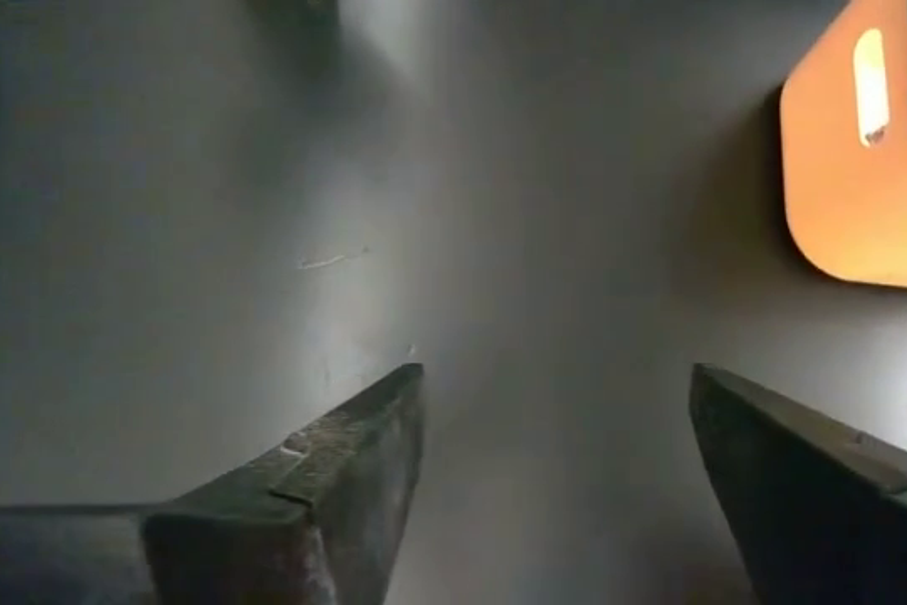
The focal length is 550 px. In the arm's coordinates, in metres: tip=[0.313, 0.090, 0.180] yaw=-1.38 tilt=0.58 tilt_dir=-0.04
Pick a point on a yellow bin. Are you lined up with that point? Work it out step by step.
Yellow bin: pixel (886, 232)
Where the gripper would land: (485, 404)
Offset right in the image ~ 0.194 m
Offset up in the image ~ 0.084 m
Image right, in the arm's axes = (cos(yaw), sin(yaw)) = (cos(-1.38), sin(-1.38)) = (0.190, -0.982)
Image up, in the arm's axes = (-sin(yaw), cos(yaw)) = (0.982, 0.190)
Move = offset right * image right + offset up * image up = 0.194 * (0.190, -0.982) + 0.084 * (0.982, 0.190) = (0.119, -0.175) m
Target = tip + move = (0.313, 0.090) + (0.119, -0.175) = (0.432, -0.085) m
Distance to move = sqrt(0.119**2 + (-0.175)**2) = 0.212 m
Lined up (within 0.02 m)? 0.212 >= 0.02, so no
